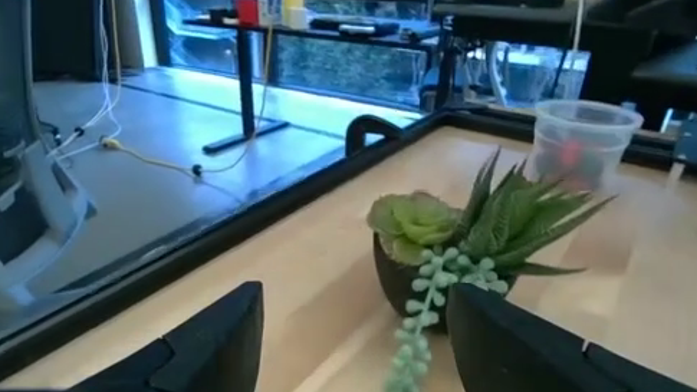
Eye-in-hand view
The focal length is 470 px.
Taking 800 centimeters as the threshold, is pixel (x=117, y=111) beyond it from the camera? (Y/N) N
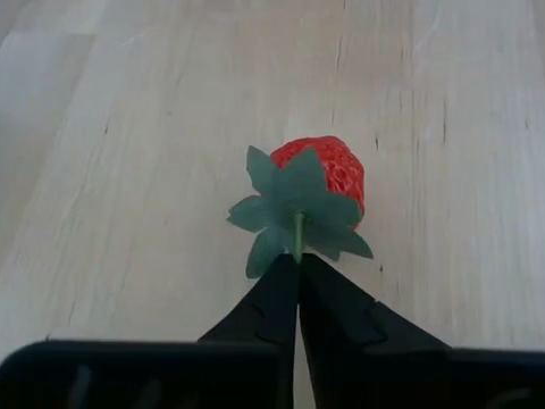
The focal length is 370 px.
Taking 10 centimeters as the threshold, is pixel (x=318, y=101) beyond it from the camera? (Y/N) Y
